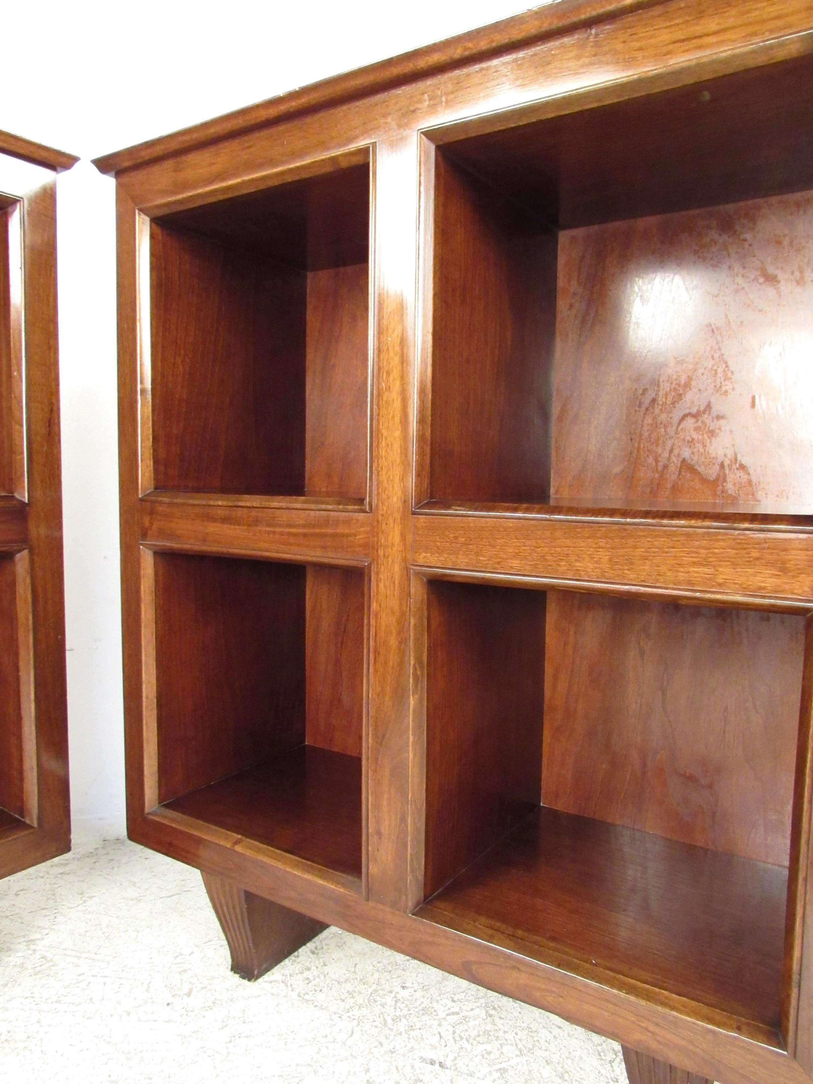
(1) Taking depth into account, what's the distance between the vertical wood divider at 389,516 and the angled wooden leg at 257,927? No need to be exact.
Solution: 54 cm
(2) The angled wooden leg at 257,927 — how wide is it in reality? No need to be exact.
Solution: 9 cm
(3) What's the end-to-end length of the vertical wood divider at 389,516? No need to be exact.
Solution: 74 cm
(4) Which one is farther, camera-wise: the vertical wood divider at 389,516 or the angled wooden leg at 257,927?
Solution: the angled wooden leg
